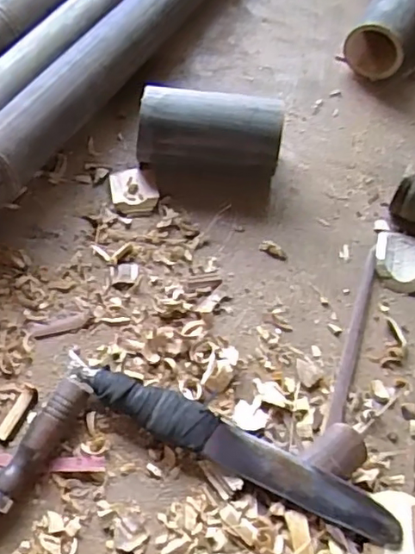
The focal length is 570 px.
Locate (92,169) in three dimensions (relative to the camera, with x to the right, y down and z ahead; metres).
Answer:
(-0.121, -0.113, 0.594)

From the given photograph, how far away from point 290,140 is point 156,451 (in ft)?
1.21

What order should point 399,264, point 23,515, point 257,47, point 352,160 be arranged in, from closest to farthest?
point 23,515
point 399,264
point 352,160
point 257,47

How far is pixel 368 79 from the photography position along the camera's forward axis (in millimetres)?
698

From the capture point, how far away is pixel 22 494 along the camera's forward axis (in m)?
0.42

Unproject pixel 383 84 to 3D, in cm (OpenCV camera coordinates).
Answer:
(21.1, -23.3, 69.7)

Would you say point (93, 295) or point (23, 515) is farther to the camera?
point (93, 295)

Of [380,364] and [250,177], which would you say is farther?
[250,177]

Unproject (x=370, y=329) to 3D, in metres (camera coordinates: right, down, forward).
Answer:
(0.148, 0.048, 0.527)

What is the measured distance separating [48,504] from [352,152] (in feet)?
1.54

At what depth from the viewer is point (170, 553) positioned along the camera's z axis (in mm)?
420

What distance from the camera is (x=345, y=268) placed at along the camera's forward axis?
56.0 cm

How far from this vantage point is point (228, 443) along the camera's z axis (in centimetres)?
44.9

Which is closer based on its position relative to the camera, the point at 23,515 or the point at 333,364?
the point at 23,515

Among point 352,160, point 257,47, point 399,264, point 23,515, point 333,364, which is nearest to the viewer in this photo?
point 23,515

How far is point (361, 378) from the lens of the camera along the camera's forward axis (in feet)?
1.64

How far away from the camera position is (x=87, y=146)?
2.014 ft

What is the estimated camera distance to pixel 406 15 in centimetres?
65.7

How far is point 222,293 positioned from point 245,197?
11.1 centimetres

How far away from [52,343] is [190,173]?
219mm

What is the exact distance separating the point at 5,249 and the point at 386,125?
1.444ft

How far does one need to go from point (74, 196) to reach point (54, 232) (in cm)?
4.6

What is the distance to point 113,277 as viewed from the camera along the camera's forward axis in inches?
20.88
